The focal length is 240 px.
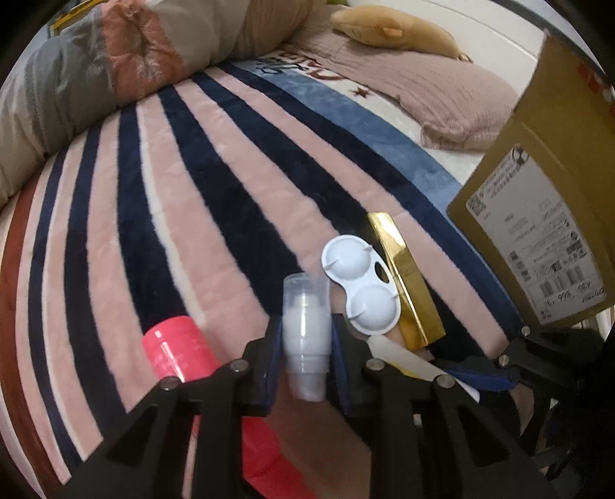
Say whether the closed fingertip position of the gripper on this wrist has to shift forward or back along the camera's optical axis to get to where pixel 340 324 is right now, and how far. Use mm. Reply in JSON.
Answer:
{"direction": "back", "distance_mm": 23}

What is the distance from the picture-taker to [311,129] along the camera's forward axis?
8.37 inches

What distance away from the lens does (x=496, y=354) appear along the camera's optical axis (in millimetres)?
120

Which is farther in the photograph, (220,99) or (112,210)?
(220,99)

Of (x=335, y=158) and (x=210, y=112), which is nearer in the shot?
(x=335, y=158)

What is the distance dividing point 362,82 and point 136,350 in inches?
16.46

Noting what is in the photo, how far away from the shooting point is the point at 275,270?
136 millimetres

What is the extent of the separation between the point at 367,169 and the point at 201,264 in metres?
0.152

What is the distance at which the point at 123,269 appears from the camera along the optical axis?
0.122 meters

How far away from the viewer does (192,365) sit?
8.3 cm

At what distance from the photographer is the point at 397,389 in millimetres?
64

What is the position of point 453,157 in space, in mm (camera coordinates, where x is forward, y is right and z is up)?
(221, 174, 121)

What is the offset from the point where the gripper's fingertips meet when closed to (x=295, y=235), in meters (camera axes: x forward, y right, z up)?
(0.018, -0.007, 0.050)

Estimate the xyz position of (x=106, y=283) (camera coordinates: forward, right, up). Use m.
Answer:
(0.115, -0.135, -0.016)

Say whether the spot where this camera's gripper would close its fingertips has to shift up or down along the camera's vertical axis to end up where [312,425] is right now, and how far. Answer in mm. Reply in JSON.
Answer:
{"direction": "down", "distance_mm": 49}

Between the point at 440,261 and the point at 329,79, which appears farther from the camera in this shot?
the point at 329,79

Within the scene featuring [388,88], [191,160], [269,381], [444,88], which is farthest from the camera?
[388,88]

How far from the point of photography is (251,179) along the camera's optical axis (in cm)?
16.9

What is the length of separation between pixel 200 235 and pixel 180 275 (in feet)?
0.097

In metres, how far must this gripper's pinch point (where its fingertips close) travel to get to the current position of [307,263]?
0.034

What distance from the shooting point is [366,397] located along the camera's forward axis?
0.218 feet

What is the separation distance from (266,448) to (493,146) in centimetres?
21.0

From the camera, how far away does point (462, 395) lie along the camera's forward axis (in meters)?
0.055

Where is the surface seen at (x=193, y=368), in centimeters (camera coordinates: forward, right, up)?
(8.2, -4.7, -4.5)

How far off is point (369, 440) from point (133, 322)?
5.81 inches

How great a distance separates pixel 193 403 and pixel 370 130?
0.271 m

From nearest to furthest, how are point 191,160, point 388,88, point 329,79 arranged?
point 191,160 → point 388,88 → point 329,79
